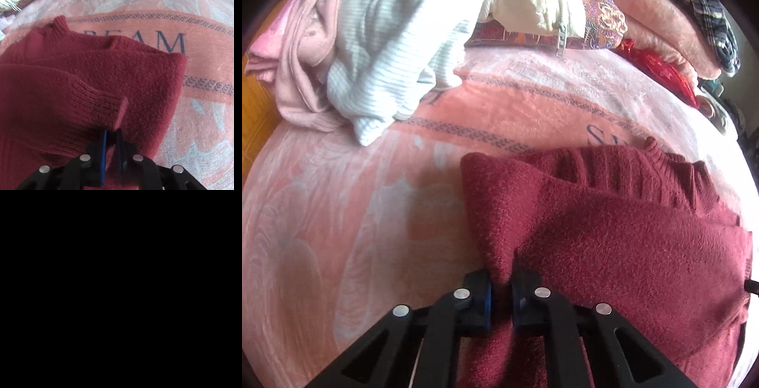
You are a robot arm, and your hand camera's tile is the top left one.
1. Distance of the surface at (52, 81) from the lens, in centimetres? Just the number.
14.6
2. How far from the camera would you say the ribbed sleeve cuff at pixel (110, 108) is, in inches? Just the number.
4.9
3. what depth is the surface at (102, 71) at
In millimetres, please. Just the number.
140
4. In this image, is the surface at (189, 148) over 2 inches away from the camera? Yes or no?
yes
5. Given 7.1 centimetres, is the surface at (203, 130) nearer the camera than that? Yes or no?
no
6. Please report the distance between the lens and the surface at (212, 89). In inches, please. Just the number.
5.0
